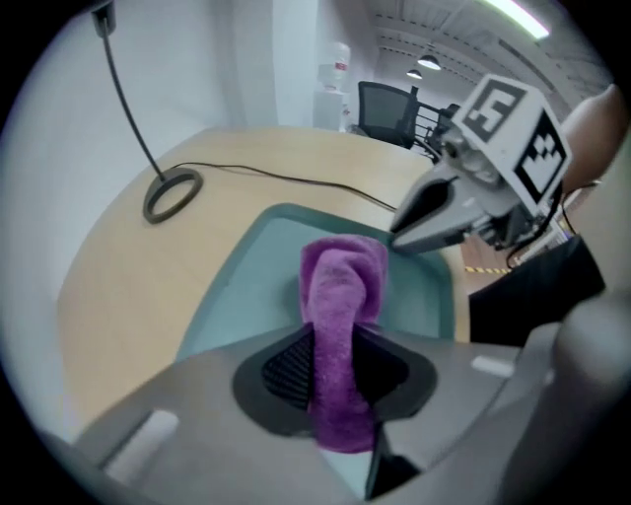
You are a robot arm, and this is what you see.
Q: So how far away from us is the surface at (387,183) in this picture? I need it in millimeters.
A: Approximately 252 mm.
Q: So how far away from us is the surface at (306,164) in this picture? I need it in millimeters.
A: Approximately 270 mm.
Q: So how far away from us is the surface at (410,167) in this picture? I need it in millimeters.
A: Approximately 304 mm.
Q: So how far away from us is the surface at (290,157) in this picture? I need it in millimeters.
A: Approximately 285 mm.
